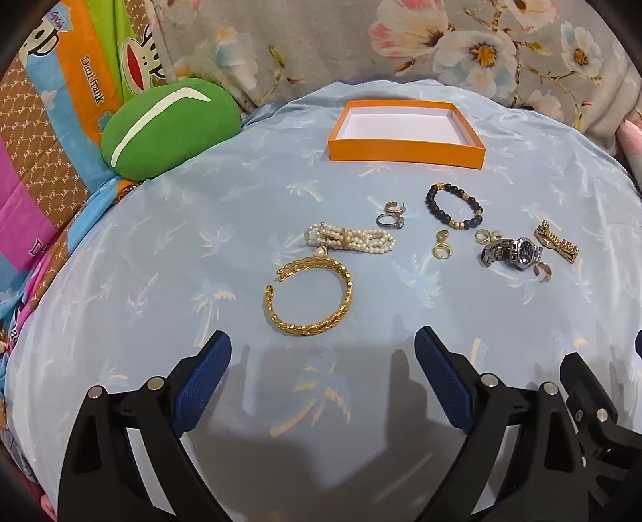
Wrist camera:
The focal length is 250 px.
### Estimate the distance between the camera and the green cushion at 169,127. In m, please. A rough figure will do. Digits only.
0.40

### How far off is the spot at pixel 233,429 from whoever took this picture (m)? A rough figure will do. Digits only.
0.11

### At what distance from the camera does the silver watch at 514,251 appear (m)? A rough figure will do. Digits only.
0.15

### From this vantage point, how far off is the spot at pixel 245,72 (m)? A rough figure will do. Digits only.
0.46

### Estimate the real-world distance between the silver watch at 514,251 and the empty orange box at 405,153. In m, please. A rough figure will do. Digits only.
0.18

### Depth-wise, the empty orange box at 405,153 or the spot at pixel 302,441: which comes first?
spot at pixel 302,441

